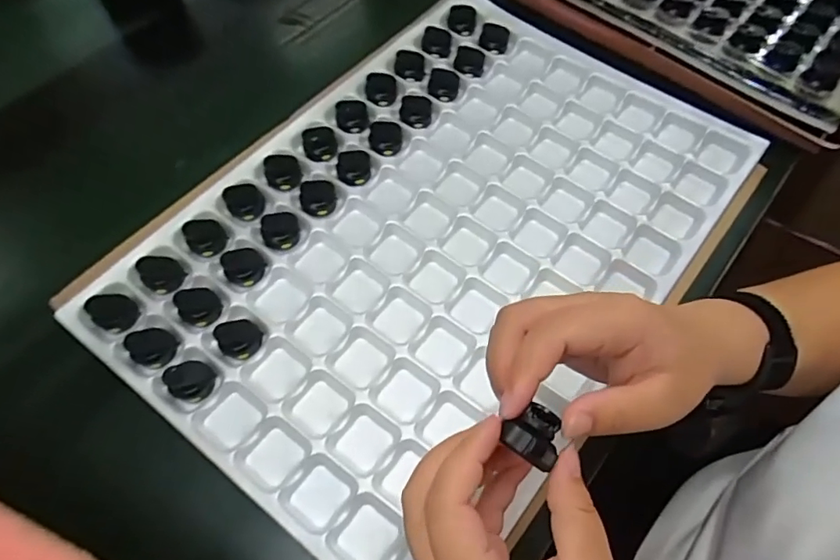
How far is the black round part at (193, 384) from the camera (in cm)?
37.3
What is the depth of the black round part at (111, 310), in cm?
39.3
